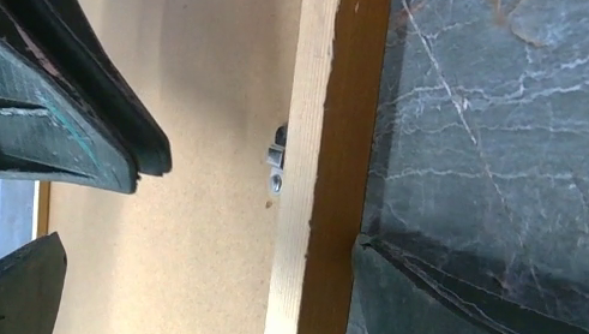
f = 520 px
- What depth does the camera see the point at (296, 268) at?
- 15.2 centimetres
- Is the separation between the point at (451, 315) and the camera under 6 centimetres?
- no
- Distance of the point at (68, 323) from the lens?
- 36.3 centimetres
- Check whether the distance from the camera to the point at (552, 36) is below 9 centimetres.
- no
